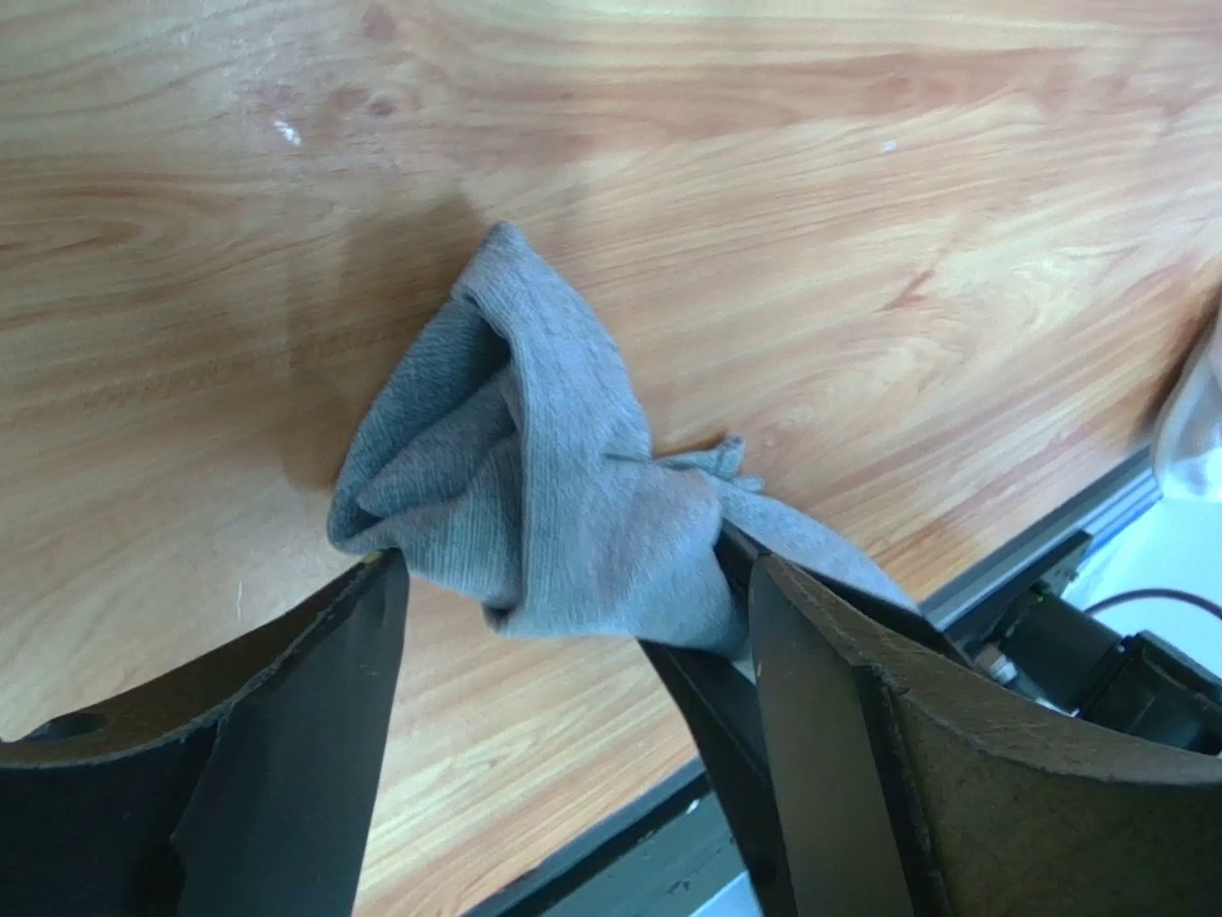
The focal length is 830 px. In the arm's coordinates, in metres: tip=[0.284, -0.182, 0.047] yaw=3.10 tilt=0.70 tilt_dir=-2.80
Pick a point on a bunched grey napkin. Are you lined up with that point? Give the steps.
Bunched grey napkin: at (560, 478)
Going straight down, the gripper lands at: (551, 546)
Error right in the image ≈ 0.006 m
Error up in the image ≈ 0.011 m
Image right, in the arm's axes = (cos(yaw), sin(yaw)) = (cos(3.10), sin(3.10)) = (-0.999, 0.042)
Image up, in the arm's axes = (-sin(yaw), cos(yaw)) = (-0.042, -0.999)
Move = error right * image right + error up * image up = 0.006 * (-0.999, 0.042) + 0.011 * (-0.042, -0.999) = (-0.006, -0.011) m
Target = tip + move = (0.284, -0.182) + (-0.006, -0.011) = (0.278, -0.193) m
Distance to move = sqrt((-0.006)^2 + (-0.011)^2) = 0.013 m
Lined up (within 0.02 m)? 0.013 < 0.02, so yes
